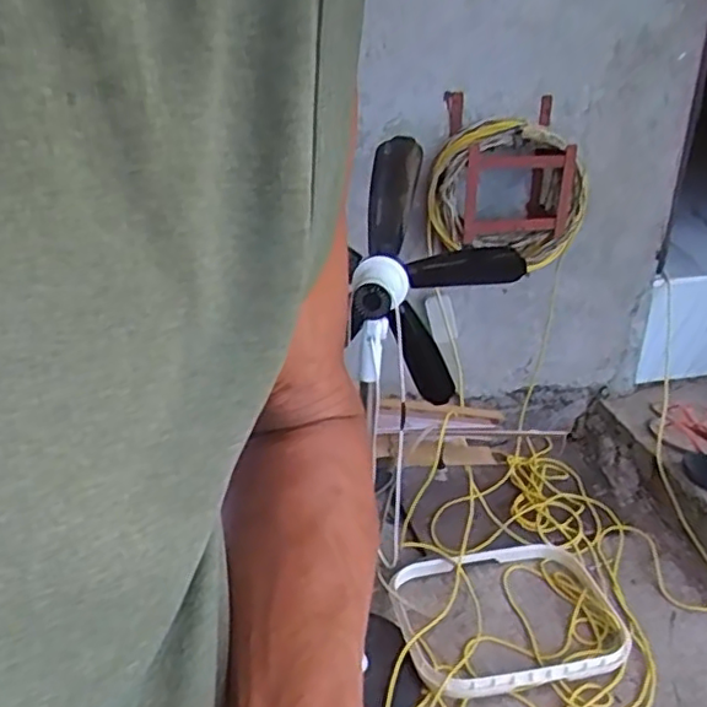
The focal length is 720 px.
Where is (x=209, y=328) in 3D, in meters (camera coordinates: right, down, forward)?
(-0.043, -0.007, 0.212)

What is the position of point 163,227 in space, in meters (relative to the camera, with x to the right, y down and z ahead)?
(-0.051, -0.034, 0.191)

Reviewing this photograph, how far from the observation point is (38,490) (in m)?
0.18

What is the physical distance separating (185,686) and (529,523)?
1557mm

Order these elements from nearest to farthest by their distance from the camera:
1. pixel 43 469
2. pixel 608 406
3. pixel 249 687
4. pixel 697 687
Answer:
1. pixel 43 469
2. pixel 249 687
3. pixel 697 687
4. pixel 608 406

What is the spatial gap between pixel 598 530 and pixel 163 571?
1.62 metres

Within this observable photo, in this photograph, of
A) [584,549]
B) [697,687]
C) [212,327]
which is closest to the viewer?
[212,327]

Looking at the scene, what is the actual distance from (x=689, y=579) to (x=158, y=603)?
5.352 ft

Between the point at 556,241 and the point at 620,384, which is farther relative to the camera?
the point at 620,384

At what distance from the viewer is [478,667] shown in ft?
4.54

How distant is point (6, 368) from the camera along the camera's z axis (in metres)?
0.17

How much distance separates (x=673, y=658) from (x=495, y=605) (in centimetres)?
36.0

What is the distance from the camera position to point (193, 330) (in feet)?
0.69

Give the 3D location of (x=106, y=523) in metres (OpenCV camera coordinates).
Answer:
(-0.069, 0.048, 0.202)

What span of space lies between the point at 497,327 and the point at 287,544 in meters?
1.51

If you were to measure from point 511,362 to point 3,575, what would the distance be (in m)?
1.65

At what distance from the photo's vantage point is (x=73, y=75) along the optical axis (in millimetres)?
167

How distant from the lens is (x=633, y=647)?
4.659 ft

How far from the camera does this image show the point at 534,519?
5.534 ft

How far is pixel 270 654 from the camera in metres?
0.25

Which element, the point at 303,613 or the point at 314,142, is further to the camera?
the point at 303,613

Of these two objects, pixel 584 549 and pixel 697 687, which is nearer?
pixel 697 687

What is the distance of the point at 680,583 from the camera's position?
1.57 m
